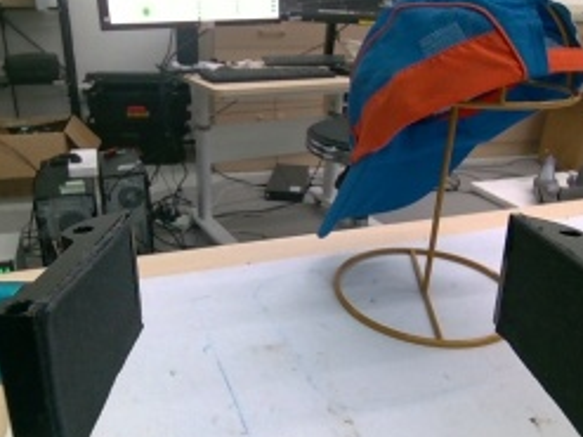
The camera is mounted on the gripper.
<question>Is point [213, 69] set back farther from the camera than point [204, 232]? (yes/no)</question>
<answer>no</answer>
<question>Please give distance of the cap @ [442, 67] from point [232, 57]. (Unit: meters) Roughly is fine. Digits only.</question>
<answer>2.4</answer>
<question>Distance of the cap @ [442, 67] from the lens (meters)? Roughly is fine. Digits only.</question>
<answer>0.3</answer>
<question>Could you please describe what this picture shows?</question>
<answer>The picture shows a blue and orange cap resting on a gold-coloured wire stand on a white-topped table, with dark gripper jaws at either side and a cluttered workspace with a desk, a monitor and computer equipment in the background.</answer>
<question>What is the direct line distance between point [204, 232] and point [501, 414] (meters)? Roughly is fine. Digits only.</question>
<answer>1.8</answer>
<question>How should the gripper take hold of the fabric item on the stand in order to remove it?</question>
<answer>Pinch the fabric gently and lift upwards.</answer>
